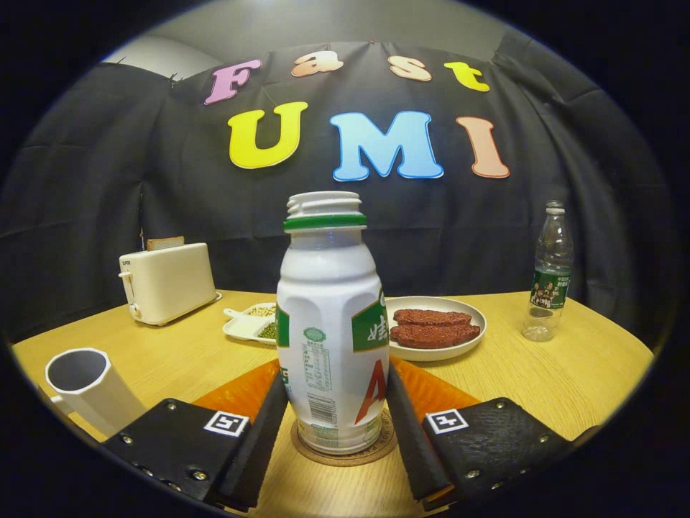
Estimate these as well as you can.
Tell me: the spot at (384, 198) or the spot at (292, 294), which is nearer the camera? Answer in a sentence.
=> In the depth comparison of the spot at (384, 198) and the spot at (292, 294), the closer one is the spot at (292, 294).
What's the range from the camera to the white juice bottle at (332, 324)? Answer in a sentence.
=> Looking through the camera, the white juice bottle at (332, 324) is about 9.2 centimeters away.
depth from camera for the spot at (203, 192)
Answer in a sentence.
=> The spot at (203, 192) is at a depth of 80.0 centimeters.
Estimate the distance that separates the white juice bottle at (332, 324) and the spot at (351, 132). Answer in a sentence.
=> Measured in 3D, the distance from the white juice bottle at (332, 324) to the spot at (351, 132) is 81.0 centimeters.
